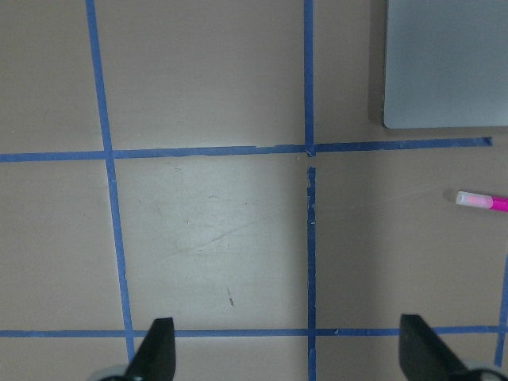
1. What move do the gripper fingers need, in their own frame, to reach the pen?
Right 22.9 cm, then up 1.9 cm, then forward 27.2 cm
